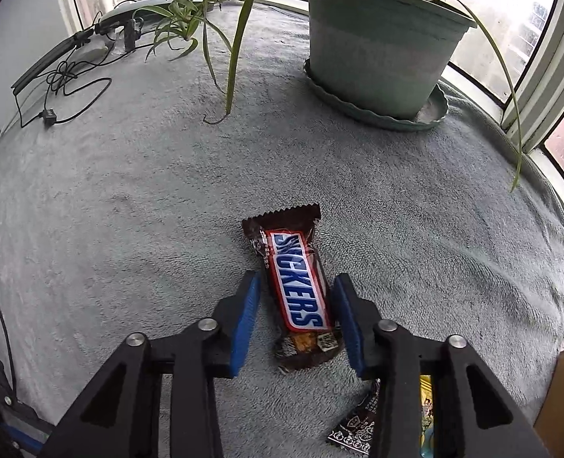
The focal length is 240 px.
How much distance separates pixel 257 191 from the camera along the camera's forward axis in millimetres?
147

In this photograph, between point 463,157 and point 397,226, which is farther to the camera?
point 463,157

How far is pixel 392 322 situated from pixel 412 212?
0.088 metres

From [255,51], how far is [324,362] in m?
0.315

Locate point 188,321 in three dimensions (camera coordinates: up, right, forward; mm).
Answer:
(-48, -48, 113)

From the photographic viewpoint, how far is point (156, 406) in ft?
0.175

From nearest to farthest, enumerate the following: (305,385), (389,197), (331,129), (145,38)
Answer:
(305,385) → (389,197) → (331,129) → (145,38)

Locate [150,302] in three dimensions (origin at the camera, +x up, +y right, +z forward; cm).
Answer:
(-4.1, -7.3, 11.7)

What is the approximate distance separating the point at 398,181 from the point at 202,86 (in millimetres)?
200

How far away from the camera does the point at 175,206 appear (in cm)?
14.3

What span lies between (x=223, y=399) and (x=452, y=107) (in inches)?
12.52

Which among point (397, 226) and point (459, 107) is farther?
point (459, 107)

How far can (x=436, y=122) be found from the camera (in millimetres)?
163

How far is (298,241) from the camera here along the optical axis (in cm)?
12.2

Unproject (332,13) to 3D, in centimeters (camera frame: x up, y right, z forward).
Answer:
(14.3, 3.2, 11.2)

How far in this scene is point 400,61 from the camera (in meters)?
0.121

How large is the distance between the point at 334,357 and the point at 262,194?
0.100m

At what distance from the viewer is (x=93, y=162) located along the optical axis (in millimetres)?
165

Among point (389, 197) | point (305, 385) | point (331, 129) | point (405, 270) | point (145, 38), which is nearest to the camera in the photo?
point (305, 385)

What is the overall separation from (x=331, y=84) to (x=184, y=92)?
0.468 ft

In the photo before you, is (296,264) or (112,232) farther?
(112,232)

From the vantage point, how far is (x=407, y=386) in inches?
1.92

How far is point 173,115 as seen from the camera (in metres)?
0.185
